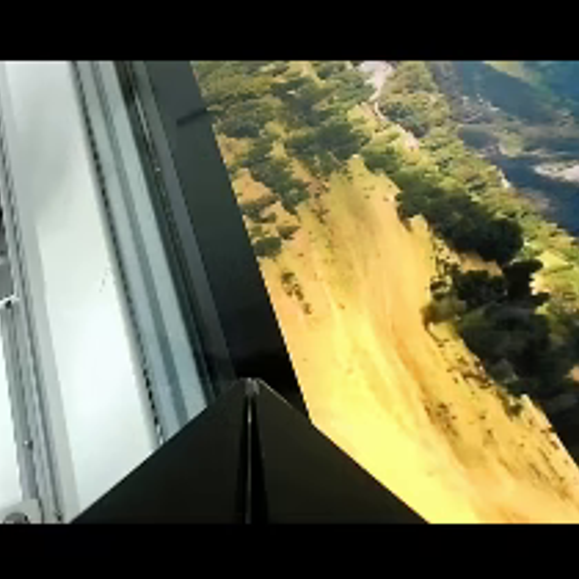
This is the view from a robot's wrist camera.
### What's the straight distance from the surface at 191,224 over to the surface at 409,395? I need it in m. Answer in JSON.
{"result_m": 0.229}

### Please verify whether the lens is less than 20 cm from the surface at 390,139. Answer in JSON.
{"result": false}

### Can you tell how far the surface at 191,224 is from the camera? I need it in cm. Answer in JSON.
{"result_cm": 52.0}

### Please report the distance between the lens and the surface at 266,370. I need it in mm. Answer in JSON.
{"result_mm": 443}

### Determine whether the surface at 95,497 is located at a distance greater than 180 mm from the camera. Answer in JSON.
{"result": true}

